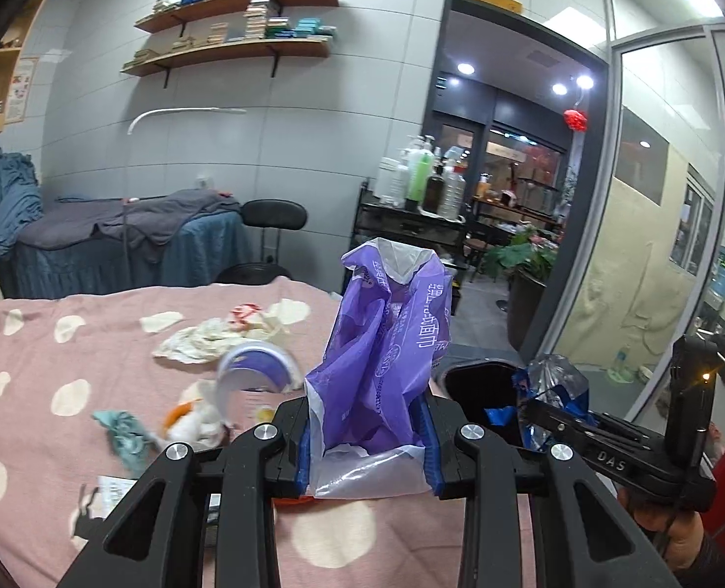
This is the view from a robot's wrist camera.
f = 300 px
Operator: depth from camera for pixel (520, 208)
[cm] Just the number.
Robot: 385.3
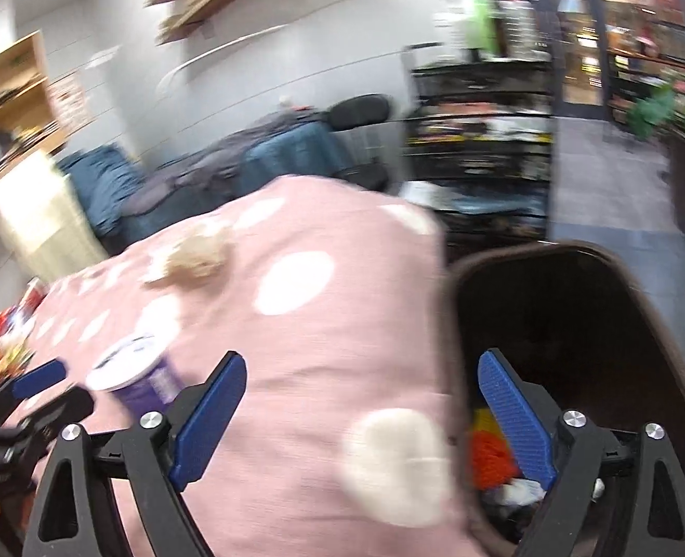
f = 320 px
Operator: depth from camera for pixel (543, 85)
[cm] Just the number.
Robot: 51.2
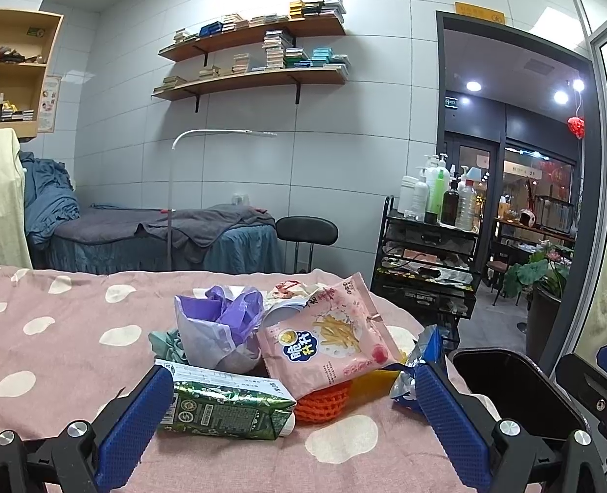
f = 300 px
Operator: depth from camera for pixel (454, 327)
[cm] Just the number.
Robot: 92.3
